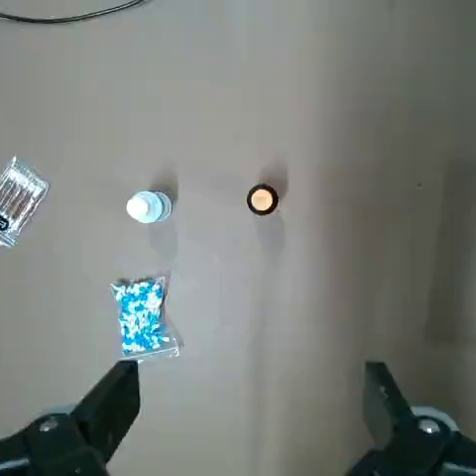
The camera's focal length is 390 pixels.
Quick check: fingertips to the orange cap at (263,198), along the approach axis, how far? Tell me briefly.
About 379 mm along the axis.
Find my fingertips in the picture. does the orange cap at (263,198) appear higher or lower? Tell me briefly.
In the picture, the orange cap at (263,198) appears higher than the fingertips.
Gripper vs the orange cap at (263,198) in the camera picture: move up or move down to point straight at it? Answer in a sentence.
Move the hand up.
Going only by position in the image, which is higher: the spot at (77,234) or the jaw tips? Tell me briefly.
In the image, the spot at (77,234) appears higher than the jaw tips.
